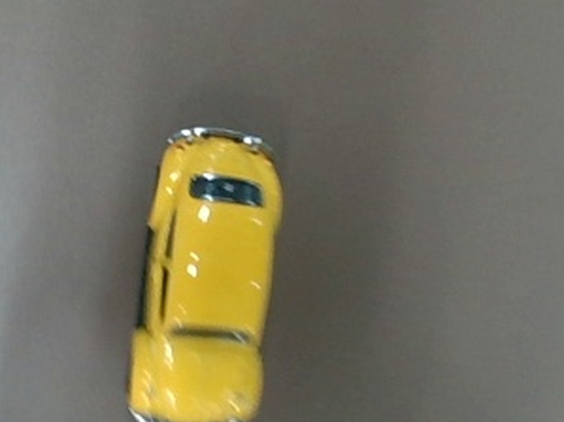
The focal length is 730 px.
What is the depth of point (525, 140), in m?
0.310
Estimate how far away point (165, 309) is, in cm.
24.2
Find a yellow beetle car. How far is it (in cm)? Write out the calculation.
Position in the image: (202, 283)
Opposite edges: (143, 277), (271, 291)
Apparent size = √((271 − 143)² + (291 − 277)²) = 129 px
Physical size ≈ 4.3 cm
Distance = focal length × physical size ÷ apparent size = 730 × 4.3 ÷ 129 = 24.3 cm
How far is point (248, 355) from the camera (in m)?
0.251
